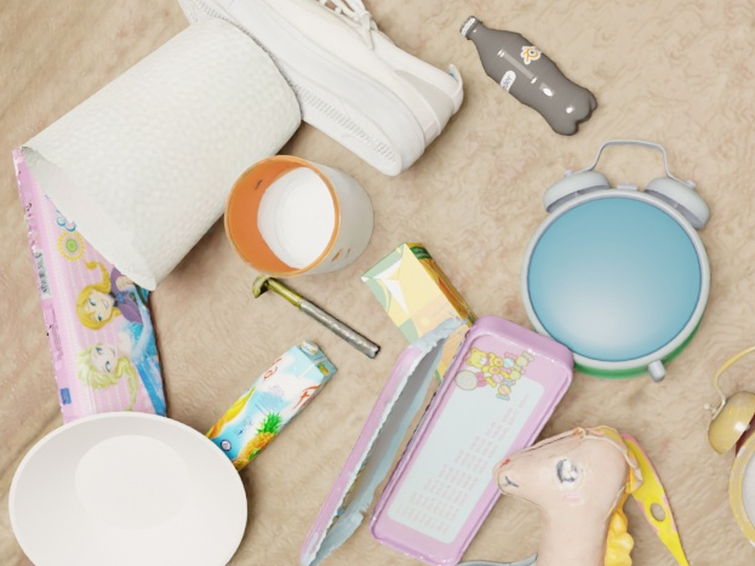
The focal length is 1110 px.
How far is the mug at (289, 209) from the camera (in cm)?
79.6
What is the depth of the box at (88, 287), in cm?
87.7
